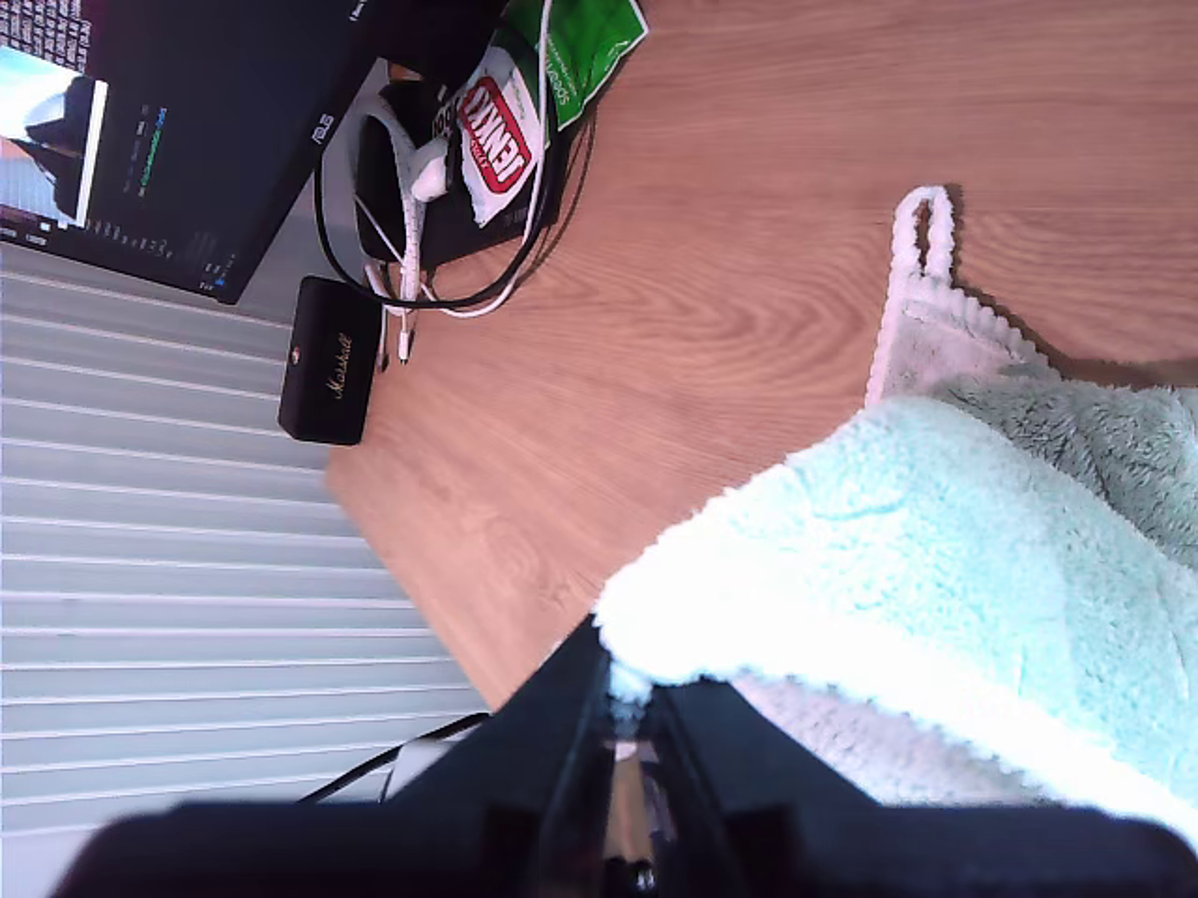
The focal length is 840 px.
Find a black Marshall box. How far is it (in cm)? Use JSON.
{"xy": [334, 362], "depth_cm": 82.4}
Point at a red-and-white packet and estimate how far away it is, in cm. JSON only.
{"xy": [489, 122], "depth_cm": 60.6}
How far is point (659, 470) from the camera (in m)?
0.430
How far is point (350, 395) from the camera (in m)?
0.842
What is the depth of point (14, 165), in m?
0.614
